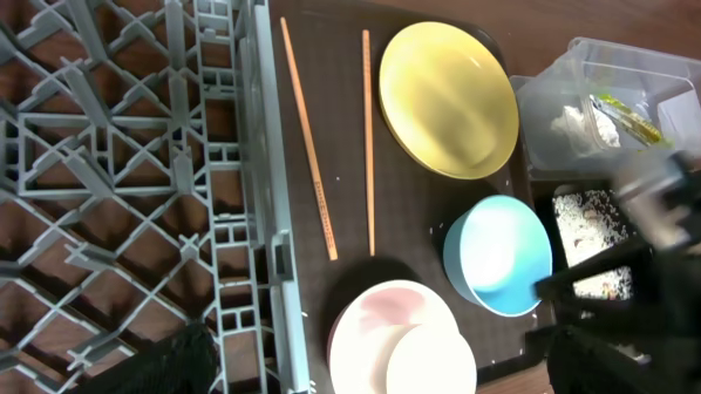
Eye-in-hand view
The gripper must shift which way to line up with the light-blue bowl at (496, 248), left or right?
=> right
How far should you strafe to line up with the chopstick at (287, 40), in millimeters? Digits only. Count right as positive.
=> -87
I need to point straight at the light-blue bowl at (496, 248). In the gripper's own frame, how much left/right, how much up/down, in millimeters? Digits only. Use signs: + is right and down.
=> (134, 154)
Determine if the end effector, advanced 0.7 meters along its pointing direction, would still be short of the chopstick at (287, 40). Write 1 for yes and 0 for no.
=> 0
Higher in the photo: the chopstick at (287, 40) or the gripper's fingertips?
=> the chopstick at (287, 40)
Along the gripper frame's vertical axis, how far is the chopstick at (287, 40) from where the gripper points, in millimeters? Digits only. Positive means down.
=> -59
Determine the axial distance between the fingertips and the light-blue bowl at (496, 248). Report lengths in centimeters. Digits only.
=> 29.7
